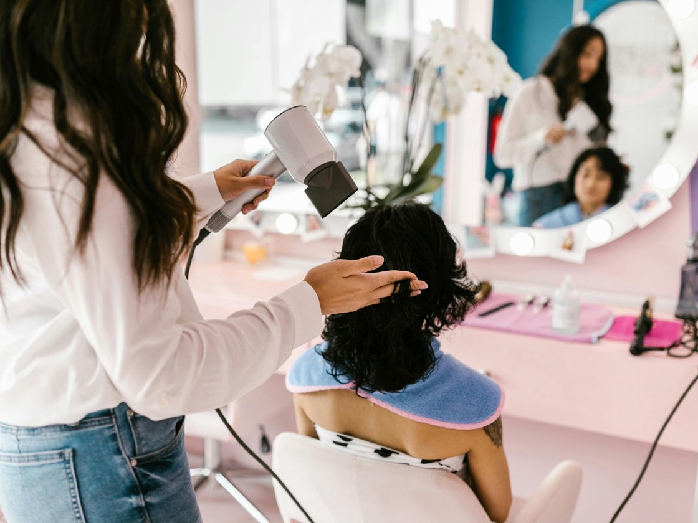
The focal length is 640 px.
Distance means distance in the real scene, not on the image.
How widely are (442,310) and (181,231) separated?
1.62ft

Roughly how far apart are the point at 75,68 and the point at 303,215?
60.6 inches

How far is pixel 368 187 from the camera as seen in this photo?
4.99ft

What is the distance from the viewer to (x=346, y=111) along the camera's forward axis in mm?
1987

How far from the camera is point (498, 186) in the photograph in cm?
187

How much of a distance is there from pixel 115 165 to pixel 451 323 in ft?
2.15

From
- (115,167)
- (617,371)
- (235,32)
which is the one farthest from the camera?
(235,32)

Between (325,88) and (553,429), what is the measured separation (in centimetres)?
120

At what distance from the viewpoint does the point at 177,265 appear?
2.58ft

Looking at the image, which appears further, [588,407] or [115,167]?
[588,407]

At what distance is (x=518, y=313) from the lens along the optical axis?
172 cm

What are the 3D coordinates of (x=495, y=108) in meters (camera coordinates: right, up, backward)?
(0.42, 0.44, -1.83)

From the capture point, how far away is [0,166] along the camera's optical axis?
64cm

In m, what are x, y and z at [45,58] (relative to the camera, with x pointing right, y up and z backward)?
(-0.31, 0.21, -0.65)

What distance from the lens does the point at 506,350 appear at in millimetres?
1593

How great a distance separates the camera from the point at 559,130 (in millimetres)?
1756

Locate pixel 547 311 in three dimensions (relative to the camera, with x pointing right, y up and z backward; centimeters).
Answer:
(54, -14, -174)

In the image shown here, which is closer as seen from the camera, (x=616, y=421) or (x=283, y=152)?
(x=283, y=152)

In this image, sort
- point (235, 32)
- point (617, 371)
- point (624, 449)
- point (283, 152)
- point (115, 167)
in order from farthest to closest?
point (235, 32)
point (624, 449)
point (617, 371)
point (283, 152)
point (115, 167)

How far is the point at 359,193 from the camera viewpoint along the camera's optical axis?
6.59 ft

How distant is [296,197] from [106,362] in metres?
1.55

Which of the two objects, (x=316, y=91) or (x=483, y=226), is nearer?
(x=316, y=91)

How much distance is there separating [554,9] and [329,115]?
687 millimetres
